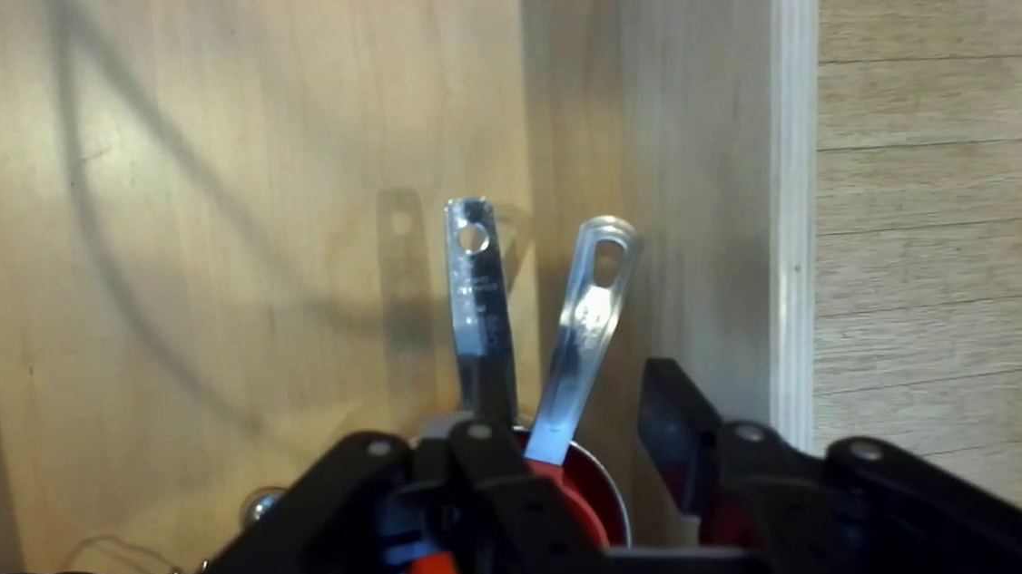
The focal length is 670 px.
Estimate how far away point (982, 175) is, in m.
1.07
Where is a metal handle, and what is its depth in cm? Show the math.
Location: (591, 309)
Opposite edges: (549, 462), (616, 217)
Span in the image = sqrt((616 - 549)**2 + (462 - 217)**2) = 254 px
True span ~ 7.6 cm
Distance = focal length * true span / span in the image = 670 * 7.6 / 254 = 20.0 cm
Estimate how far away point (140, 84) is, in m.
0.21
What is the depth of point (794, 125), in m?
0.16
